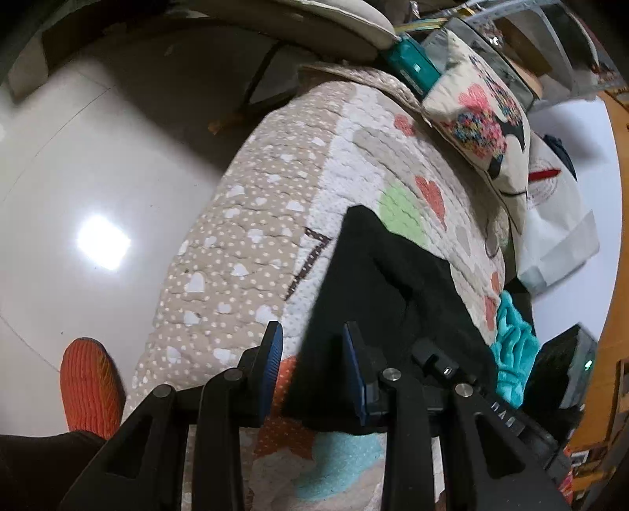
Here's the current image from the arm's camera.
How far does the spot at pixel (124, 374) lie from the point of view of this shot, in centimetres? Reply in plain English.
Seen from the camera, the spot at pixel (124, 374) lies at a depth of 32.4 centimetres.
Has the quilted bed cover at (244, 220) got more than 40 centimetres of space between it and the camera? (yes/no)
No
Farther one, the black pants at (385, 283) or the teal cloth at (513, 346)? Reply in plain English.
Depth comparison of the black pants at (385, 283) and the teal cloth at (513, 346): the farther is the teal cloth.
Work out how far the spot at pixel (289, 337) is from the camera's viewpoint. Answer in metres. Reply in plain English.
Along the camera's viewing axis, the spot at pixel (289, 337) is 0.164 metres out.
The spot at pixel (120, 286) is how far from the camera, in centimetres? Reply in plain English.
The z-distance from the camera to the spot at pixel (120, 286) is 36.0 centimetres.
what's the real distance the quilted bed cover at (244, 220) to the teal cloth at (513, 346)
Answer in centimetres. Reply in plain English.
The distance from the quilted bed cover at (244, 220) to the teal cloth at (513, 346) is 60.5 centimetres.
